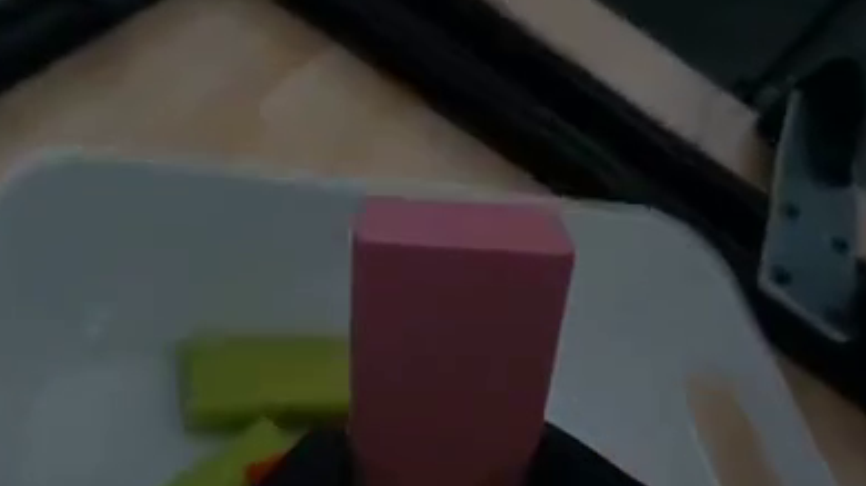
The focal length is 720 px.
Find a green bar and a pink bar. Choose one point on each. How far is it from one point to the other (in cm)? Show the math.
Green bar: at (260, 376), depth ≈ 21.0 cm
Pink bar: at (449, 418), depth ≈ 8.9 cm
Gap across the image ≈ 4.2 cm
Depth gap = 21.0 - 8.9 = 12.1 cm
Straight-line distance = sqrt(gap across the image^2 + depth gap^2) = sqrt(4.2^2 + 12.1^2) = 12.8 cm
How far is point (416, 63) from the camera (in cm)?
32.9
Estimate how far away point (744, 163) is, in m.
0.397
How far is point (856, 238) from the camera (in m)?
0.355
